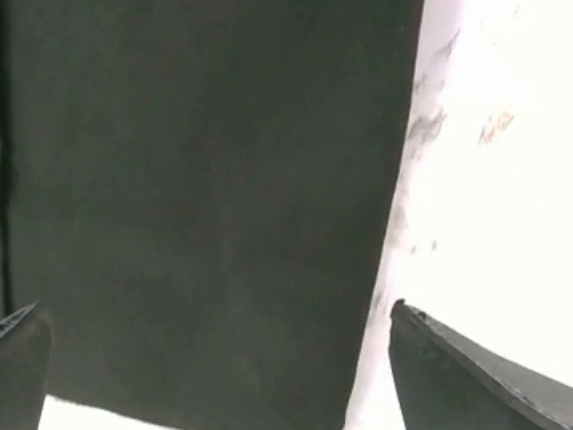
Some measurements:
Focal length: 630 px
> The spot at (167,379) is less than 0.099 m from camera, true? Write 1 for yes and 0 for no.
0
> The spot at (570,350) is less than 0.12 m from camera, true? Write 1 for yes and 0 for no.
0
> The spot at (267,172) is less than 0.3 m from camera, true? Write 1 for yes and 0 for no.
1
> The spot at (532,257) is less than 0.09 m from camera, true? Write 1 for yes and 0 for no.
0
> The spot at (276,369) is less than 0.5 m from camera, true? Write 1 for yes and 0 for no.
1
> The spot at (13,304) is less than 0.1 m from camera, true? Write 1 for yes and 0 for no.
0
